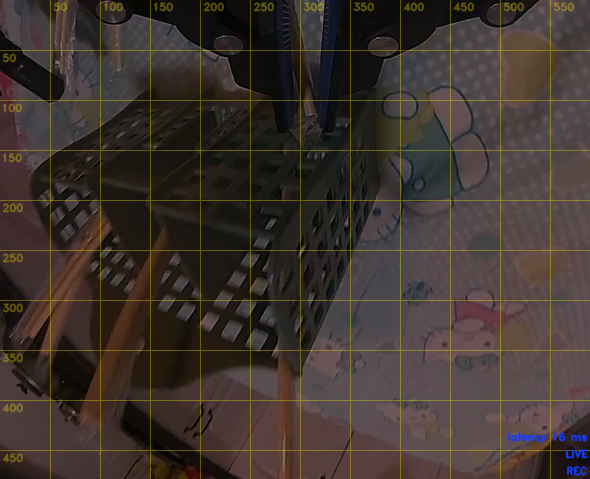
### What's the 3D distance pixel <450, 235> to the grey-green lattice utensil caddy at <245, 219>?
14.1 centimeters

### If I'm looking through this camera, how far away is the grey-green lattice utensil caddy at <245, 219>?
12.8 centimeters

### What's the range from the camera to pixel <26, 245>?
56.6 centimeters

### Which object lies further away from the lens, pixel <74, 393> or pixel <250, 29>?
pixel <74, 393>

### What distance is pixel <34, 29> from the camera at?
26.2 centimeters

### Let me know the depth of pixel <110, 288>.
21.4 centimeters

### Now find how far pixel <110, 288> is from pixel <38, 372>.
65.8 centimeters

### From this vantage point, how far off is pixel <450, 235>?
21.6 centimeters

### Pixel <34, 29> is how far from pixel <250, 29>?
34.6 centimeters

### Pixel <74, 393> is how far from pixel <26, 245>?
44.4 centimeters

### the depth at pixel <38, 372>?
63.6 centimeters

